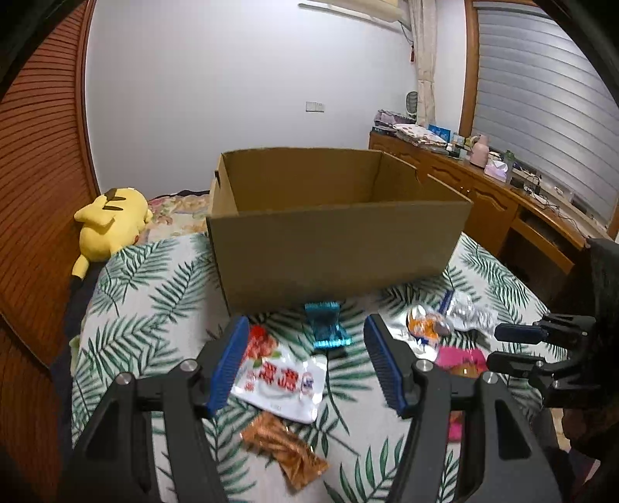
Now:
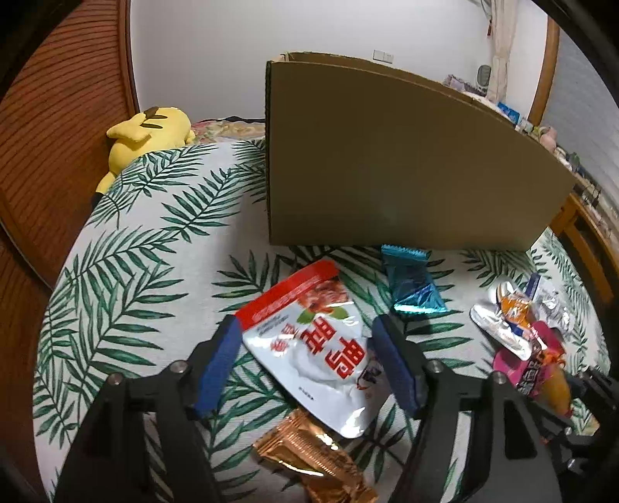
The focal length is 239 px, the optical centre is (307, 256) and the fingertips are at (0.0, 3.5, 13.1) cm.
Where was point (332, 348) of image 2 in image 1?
[279, 377]
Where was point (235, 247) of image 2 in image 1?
[208, 323]
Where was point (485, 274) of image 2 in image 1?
[396, 305]
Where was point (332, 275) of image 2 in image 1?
[263, 333]
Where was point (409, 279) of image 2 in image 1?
[325, 325]
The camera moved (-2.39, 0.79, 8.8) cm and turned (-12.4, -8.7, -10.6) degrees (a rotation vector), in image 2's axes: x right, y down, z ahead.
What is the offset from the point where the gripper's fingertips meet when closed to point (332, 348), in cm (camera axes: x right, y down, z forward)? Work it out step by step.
Same point in image 1: (279, 377)
Lens distortion: too large to triangulate
Depth by eye ≈ 11.4 cm
Right of the camera ≈ 1.3 cm
Down from the camera ≈ 4.7 cm
Offset = (right, down, depth) - fingertips = (1.3, 4.7, 11.4) - (0.0, 3.5, 13.1) = (1.3, 1.2, -1.7) cm
Between the fingers? yes
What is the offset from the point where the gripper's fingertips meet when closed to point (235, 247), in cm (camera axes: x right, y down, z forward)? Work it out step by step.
Same point in image 1: (208, 323)
Lens distortion: too large to triangulate
Depth by eye ≈ 16.8 cm
Right of the camera ≈ -5.3 cm
Down from the camera ≈ -0.7 cm
Offset = (right, down, depth) - fingertips = (-5.3, -0.7, 16.8) - (0.0, 3.5, 13.1) = (-5.3, -4.2, 3.7) cm
Between the fingers? no
